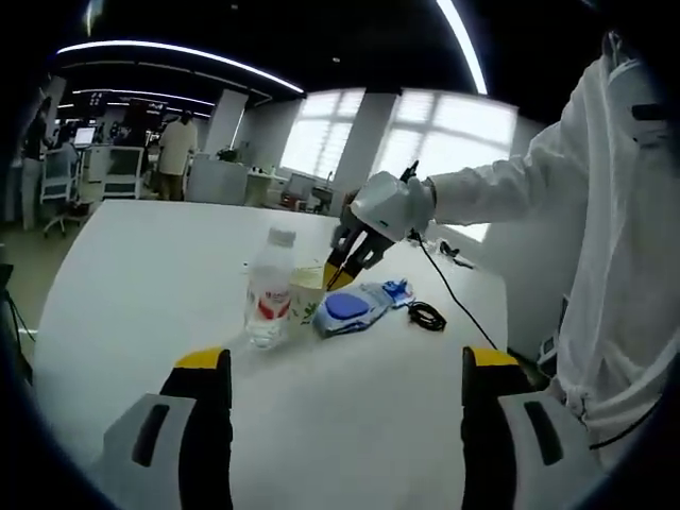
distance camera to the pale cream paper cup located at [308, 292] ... 0.31 m
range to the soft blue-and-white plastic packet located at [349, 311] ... 0.44 m
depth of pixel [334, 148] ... 3.52 m
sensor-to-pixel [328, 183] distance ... 3.54 m
